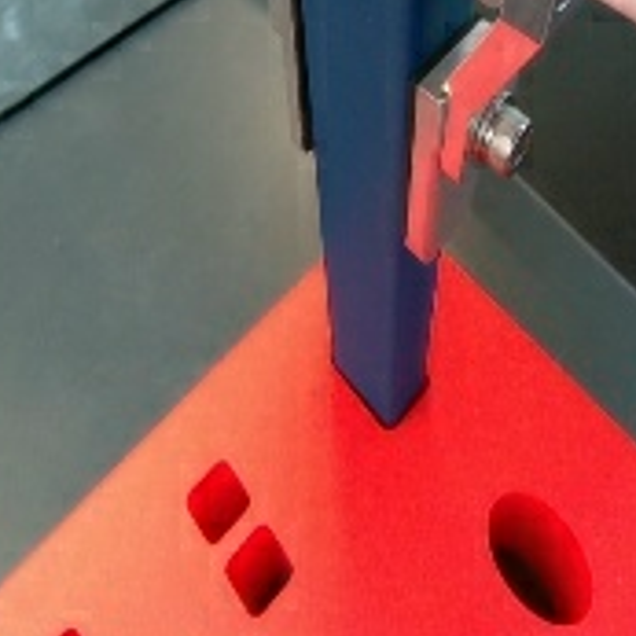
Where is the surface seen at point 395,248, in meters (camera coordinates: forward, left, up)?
(0.148, -0.020, 0.014)

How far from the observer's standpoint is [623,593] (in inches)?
7.13

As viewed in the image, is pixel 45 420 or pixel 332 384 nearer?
pixel 332 384

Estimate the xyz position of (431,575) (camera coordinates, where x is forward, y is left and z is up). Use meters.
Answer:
(0.192, -0.038, -0.064)

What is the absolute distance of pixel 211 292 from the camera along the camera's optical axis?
12.19 inches

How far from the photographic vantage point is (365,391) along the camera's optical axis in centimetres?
21.1

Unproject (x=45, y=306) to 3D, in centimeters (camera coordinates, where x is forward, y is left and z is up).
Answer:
(32.0, 14.8, 0.5)

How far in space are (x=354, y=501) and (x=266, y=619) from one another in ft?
0.136

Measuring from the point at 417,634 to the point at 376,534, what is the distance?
27 millimetres

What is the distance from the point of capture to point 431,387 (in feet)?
0.717

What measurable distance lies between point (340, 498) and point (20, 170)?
0.909 feet

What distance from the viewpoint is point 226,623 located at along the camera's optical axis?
194 mm

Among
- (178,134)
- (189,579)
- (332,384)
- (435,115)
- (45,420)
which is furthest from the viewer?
(178,134)

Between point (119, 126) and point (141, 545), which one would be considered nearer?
point (141, 545)

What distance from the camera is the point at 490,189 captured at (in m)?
0.314

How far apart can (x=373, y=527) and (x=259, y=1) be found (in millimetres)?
310

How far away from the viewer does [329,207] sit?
16.0cm

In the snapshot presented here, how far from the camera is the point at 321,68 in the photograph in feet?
0.424

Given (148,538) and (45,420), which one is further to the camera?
(45,420)

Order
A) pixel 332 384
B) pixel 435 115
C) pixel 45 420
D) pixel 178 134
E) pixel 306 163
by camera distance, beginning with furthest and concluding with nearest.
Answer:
pixel 178 134 → pixel 306 163 → pixel 45 420 → pixel 332 384 → pixel 435 115

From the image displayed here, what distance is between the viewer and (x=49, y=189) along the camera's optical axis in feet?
1.165

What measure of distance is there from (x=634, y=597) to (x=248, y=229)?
22.6cm

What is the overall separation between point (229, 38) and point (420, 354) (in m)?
0.266
